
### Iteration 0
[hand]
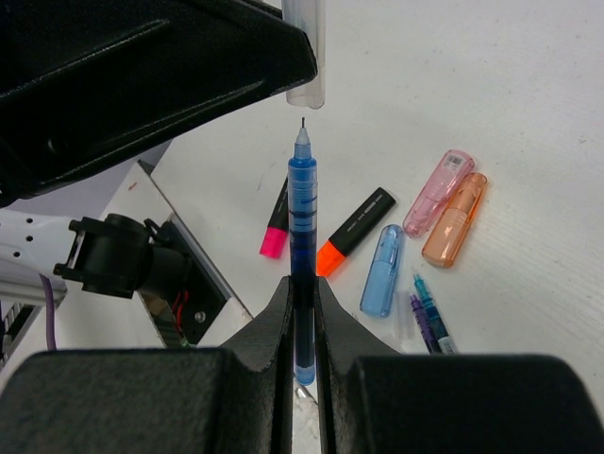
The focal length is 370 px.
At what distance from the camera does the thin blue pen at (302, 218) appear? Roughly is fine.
0.12 m.

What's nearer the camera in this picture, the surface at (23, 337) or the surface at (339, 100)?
The surface at (339, 100).


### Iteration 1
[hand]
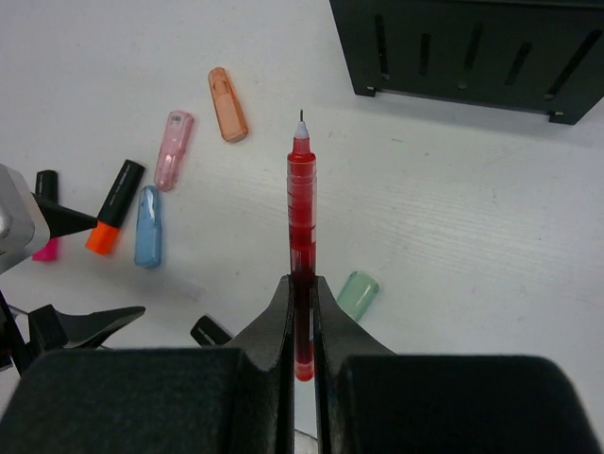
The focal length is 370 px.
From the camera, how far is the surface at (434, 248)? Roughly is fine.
0.32 m.

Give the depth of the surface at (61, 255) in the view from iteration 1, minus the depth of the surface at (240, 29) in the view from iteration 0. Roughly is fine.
0.33 m.

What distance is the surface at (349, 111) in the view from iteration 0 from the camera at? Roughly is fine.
0.43 m.

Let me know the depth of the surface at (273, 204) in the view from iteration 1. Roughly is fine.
0.36 m.

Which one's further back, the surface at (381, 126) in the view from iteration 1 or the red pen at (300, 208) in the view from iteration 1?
The surface at (381, 126) in the view from iteration 1.

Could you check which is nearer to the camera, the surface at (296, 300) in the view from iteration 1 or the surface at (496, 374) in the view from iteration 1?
The surface at (496, 374) in the view from iteration 1.

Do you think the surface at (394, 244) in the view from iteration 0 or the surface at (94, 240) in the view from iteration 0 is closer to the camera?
The surface at (394, 244) in the view from iteration 0.

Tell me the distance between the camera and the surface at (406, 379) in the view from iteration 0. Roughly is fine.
0.03 m.

